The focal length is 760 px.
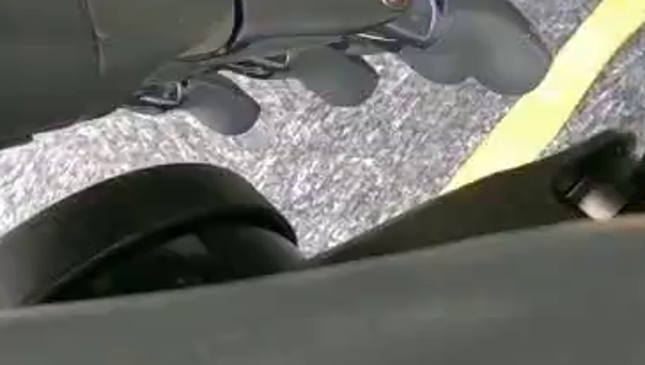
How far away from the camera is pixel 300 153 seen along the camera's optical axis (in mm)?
756

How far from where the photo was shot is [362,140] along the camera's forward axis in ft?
2.355

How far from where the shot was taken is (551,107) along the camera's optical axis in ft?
2.043

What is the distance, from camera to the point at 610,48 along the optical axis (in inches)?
23.61

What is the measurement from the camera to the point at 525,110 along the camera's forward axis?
635 mm

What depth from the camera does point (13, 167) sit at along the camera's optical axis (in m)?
1.000

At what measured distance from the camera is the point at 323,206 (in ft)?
2.421

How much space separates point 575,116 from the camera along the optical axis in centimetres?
61.3

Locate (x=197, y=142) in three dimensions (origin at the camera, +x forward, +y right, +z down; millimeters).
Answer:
(829, -134, -41)

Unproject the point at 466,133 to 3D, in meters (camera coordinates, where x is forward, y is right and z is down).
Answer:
(0.662, 0.124, -0.041)

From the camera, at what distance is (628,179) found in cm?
22.4

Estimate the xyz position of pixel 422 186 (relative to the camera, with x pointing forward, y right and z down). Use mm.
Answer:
(682, 89, 5)
